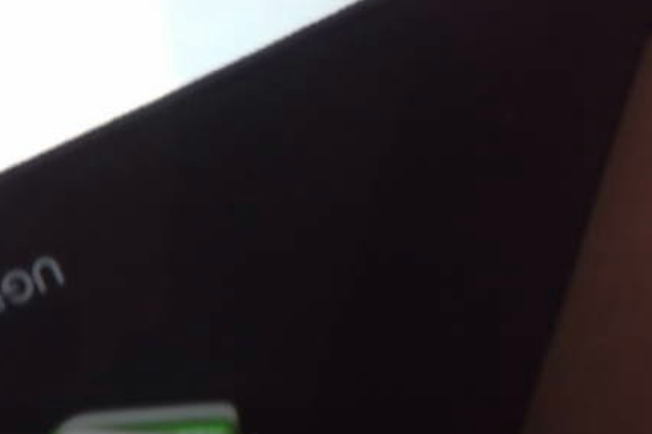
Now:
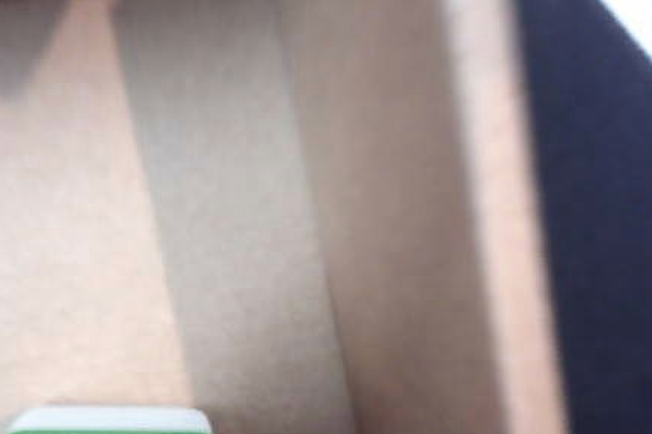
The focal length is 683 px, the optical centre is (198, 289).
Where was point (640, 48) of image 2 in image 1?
out of view
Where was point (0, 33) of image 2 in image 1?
out of view
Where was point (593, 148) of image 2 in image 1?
out of view
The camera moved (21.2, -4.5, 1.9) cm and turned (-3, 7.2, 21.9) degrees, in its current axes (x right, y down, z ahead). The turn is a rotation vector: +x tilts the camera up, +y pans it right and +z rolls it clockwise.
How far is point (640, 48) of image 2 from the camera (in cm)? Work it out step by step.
In image 1: out of view, so can't triangulate
Depth by eye ≈ 12.3 cm
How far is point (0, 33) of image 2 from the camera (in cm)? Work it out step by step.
In image 1: out of view, so can't triangulate
Depth by eye ≈ 11.4 cm
